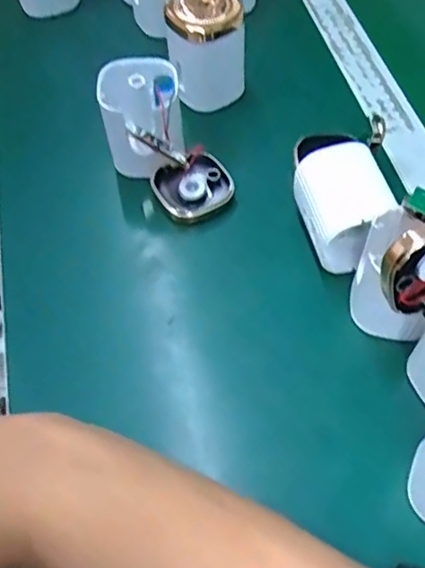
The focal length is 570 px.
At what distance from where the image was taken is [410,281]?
27.9 centimetres

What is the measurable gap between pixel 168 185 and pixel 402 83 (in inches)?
9.22

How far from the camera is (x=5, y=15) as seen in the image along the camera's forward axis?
1.813ft

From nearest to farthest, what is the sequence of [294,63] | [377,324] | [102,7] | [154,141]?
[377,324] < [154,141] < [294,63] < [102,7]

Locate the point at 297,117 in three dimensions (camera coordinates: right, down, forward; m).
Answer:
(0.071, -0.139, 0.481)

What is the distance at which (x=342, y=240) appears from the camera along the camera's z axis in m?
0.369

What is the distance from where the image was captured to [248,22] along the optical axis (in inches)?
21.05

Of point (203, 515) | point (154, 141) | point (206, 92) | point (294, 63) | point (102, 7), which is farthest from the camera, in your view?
point (102, 7)

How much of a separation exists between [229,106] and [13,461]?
1.102ft

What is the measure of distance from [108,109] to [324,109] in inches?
7.36

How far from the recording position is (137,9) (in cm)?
53.3

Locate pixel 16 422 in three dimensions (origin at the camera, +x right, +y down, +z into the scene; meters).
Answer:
(-0.093, 0.066, 0.271)

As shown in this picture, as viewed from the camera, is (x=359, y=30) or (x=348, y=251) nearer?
(x=348, y=251)

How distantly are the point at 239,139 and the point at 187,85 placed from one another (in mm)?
62

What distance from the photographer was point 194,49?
1.425ft

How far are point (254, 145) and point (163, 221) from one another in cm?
11.6

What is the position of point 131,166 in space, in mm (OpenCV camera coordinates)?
(-62, -90, 443)

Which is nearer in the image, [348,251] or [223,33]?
[348,251]

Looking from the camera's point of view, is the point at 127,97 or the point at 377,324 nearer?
the point at 377,324

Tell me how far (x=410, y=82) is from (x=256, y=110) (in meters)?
0.139

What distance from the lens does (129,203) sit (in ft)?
1.471

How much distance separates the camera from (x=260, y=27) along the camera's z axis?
53.4 centimetres

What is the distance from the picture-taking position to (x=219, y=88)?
0.456 metres
